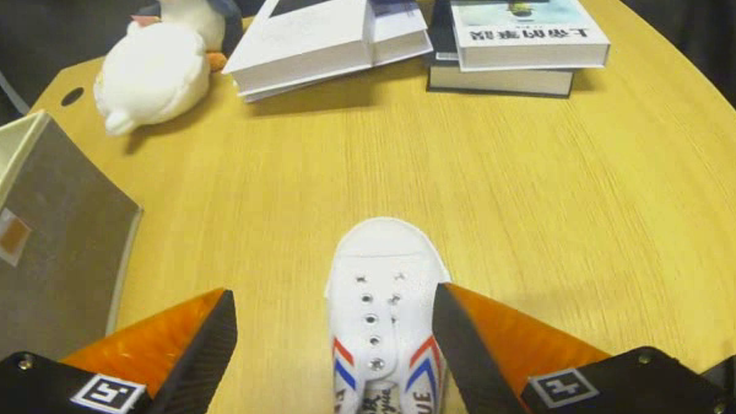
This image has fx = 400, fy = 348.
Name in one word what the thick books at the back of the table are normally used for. Reading
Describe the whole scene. A white lace-up shoe with red and blue stripes sits on a light wooden table between the orange and black gripper fingers. Stacks of thick books lie at the back, with a round white toy and another toy behind it at the upper left. A grey box stands at the left edge.
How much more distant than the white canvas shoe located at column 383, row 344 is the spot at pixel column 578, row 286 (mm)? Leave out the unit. 47
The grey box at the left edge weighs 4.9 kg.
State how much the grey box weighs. 4.9 kg
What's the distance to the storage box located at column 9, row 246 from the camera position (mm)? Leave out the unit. 211
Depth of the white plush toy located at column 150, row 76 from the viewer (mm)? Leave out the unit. 420
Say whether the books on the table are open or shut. The books are shut.
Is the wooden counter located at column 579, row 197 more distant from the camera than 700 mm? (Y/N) N.
